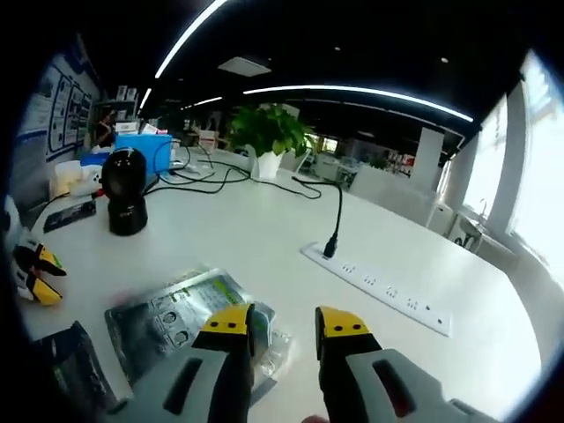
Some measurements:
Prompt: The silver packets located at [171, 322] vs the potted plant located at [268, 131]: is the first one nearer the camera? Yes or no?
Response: yes

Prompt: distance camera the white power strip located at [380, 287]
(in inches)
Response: 10.1

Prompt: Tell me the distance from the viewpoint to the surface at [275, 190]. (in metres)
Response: 0.615

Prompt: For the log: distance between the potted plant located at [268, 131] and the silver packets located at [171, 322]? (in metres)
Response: 0.659

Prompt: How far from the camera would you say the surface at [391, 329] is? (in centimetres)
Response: 17.9

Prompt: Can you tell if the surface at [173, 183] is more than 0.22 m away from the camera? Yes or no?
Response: yes

